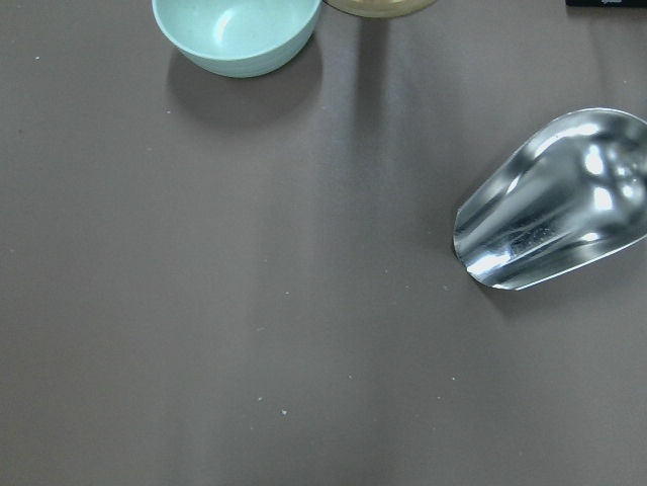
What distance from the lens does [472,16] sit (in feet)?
1.31

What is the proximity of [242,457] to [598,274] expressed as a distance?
0.28 m

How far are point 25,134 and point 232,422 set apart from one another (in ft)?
0.99

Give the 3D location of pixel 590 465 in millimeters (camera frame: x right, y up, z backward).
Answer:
(170, -143, -298)

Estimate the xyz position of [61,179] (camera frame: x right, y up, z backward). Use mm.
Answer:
(-218, 51, -386)

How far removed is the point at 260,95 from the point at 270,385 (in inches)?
9.23

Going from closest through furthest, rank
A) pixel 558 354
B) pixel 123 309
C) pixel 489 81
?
1. pixel 558 354
2. pixel 123 309
3. pixel 489 81

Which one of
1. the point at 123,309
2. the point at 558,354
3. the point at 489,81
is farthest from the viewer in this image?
the point at 489,81

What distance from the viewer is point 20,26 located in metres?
0.44

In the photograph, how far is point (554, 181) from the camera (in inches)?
12.50

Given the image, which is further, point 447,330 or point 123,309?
point 123,309

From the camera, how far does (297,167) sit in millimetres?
373

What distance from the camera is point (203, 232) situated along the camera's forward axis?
0.36 meters

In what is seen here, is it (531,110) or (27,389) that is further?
(531,110)

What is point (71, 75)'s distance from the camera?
0.42 meters

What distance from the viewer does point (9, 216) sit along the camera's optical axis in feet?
1.24

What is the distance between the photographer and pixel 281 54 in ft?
1.16

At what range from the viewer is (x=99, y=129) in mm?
397

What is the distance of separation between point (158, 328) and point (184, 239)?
0.07 meters

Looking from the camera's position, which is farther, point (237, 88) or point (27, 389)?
point (237, 88)

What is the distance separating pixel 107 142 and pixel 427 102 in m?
0.27

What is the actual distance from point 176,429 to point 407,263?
0.20 metres

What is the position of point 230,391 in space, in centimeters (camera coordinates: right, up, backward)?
(-6.6, -10.5, -32.8)
